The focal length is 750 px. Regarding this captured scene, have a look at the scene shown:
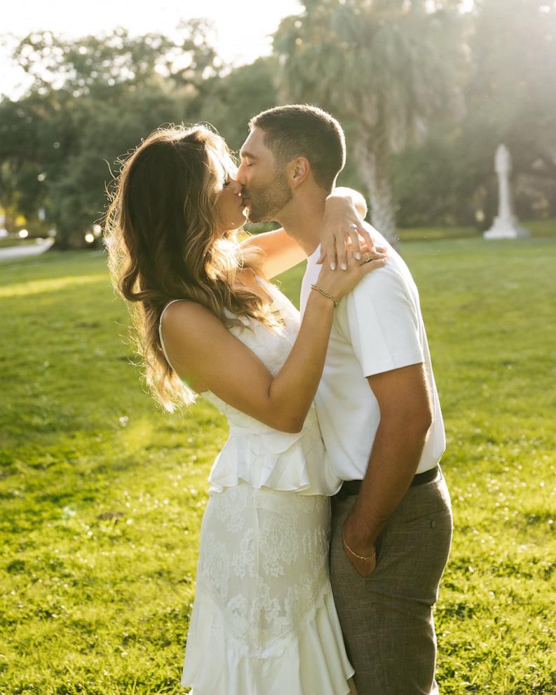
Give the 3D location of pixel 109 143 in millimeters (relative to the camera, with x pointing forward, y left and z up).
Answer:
(37844, 8461, 10276)

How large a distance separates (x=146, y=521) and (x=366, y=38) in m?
21.2

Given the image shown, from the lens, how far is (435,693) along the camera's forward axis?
2.67m

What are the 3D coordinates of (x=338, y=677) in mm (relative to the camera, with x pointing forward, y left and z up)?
(2525, -205, -1109)

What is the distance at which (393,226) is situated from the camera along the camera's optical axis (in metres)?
25.0

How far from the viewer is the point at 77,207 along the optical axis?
1524 inches

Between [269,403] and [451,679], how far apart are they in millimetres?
2300

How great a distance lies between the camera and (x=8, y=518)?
6.27m

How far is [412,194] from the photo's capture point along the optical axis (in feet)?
132

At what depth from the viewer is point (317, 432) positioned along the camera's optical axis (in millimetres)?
2713

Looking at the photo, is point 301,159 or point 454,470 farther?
point 454,470

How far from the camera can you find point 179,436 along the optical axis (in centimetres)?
821

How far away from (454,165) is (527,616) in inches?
1434

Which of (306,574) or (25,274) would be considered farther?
(25,274)

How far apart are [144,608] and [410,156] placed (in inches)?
1451

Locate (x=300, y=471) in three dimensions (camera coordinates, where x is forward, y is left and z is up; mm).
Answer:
(2529, -75, -416)

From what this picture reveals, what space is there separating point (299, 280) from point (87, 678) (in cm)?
1480

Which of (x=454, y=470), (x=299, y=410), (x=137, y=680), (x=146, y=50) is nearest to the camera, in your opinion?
(x=299, y=410)

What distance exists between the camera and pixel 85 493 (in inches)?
266

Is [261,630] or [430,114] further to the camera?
[430,114]

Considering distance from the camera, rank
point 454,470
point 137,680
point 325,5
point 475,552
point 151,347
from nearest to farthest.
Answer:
point 151,347
point 137,680
point 475,552
point 454,470
point 325,5

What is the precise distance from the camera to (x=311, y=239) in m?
2.88

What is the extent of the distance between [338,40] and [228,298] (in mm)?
22850
